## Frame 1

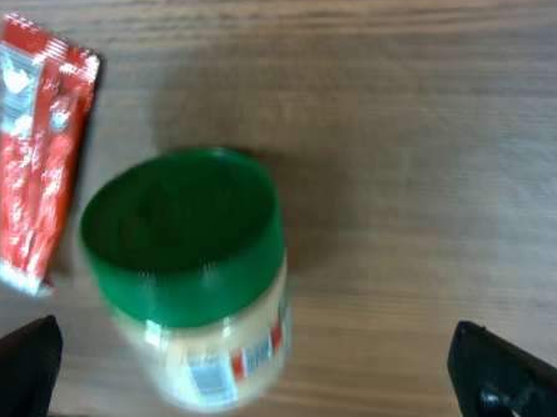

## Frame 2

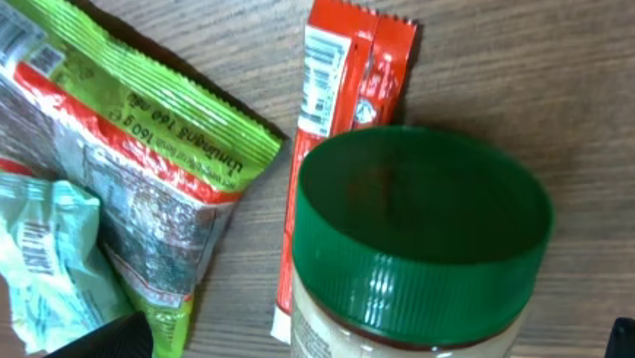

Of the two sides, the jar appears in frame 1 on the left.
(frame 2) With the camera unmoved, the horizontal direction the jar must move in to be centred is left.
